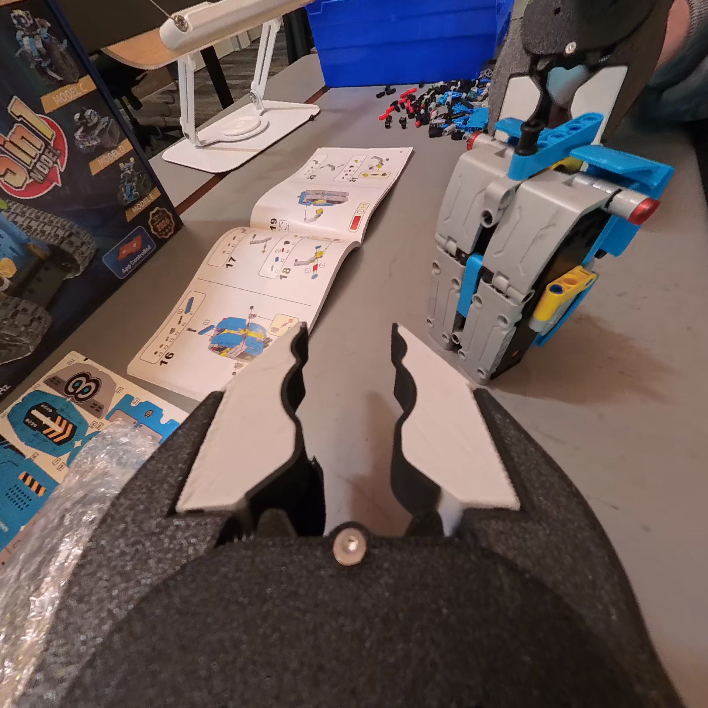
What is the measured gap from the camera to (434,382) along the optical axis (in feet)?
0.32

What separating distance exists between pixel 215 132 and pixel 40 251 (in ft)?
1.18

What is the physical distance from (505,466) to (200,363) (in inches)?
8.47

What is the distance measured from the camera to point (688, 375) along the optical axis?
171 millimetres

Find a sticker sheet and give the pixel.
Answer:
[58,421]

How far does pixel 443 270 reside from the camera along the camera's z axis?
0.16 m

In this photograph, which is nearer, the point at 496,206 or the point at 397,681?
the point at 397,681

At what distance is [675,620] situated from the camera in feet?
0.39

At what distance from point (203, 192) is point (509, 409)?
0.42 m

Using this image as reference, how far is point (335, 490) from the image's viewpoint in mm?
164

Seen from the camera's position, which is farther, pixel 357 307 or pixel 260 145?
pixel 260 145

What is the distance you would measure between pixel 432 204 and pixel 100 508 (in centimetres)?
33.6

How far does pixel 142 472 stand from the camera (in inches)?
2.67

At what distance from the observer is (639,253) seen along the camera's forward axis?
226mm

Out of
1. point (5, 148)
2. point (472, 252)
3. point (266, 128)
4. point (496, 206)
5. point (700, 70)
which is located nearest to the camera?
point (496, 206)

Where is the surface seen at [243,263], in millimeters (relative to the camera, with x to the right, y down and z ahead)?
(-97, -80, 261)

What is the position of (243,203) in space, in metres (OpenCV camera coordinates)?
(-0.131, -0.179, 0.353)

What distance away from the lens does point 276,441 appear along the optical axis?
7.5cm

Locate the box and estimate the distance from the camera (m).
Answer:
[58,191], 0.228 m
